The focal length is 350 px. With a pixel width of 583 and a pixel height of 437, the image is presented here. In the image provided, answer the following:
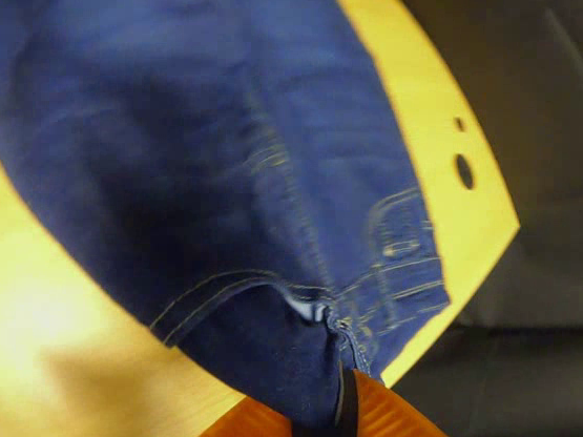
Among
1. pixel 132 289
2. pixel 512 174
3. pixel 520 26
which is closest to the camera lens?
pixel 132 289

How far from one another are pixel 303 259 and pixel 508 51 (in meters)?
0.471

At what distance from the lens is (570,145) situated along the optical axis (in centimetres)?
35.9

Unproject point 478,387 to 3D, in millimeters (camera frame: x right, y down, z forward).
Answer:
(329, 344, 464)

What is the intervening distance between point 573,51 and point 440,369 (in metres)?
0.662

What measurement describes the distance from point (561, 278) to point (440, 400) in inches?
13.25

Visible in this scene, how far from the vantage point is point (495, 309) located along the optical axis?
582 mm

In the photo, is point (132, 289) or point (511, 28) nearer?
point (132, 289)

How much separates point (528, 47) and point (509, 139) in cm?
17.8

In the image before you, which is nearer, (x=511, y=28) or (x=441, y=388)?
(x=511, y=28)

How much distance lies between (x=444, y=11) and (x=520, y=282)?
0.577 m

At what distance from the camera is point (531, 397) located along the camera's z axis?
37.6cm

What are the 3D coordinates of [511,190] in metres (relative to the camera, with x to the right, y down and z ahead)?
(0.377, -0.058, 0.492)

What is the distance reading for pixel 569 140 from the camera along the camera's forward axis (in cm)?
35.7

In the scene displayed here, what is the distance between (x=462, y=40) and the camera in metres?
0.422

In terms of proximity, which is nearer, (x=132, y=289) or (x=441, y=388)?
(x=132, y=289)

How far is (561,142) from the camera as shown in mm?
371

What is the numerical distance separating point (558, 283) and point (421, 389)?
34.4 centimetres

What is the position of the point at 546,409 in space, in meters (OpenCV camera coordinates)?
(0.399, 0.347, 0.335)

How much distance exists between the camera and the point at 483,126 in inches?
19.00

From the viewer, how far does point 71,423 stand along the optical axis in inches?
5.02

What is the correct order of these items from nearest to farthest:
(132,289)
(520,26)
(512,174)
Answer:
(132,289), (520,26), (512,174)

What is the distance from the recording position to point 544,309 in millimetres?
494
